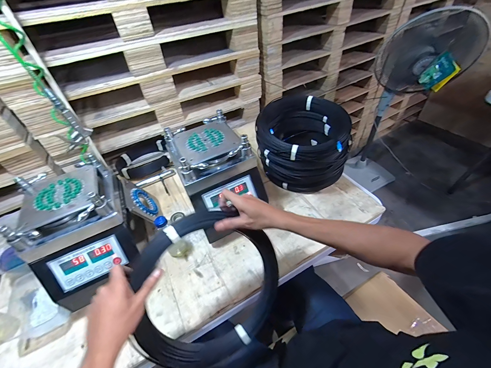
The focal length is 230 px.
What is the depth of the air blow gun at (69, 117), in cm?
66.2
